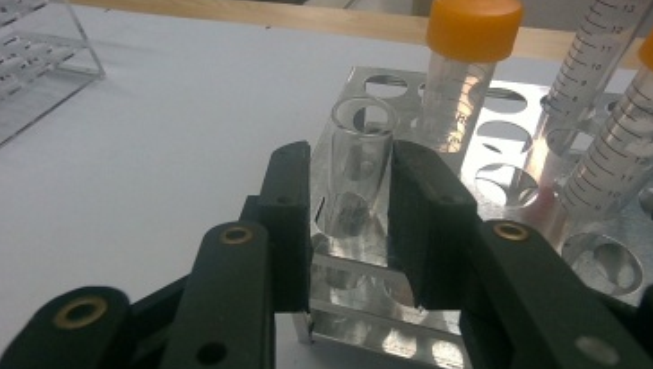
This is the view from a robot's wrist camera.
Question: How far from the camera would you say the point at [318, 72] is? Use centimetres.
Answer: 31.2

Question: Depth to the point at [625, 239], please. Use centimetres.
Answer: 10.7

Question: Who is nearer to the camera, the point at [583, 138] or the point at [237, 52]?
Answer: point at [583, 138]

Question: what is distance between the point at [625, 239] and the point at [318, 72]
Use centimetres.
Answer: 24.7

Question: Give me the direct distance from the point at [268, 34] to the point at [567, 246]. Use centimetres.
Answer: 32.1

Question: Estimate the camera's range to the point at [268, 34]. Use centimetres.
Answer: 36.0

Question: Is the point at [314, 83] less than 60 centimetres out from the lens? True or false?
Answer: true

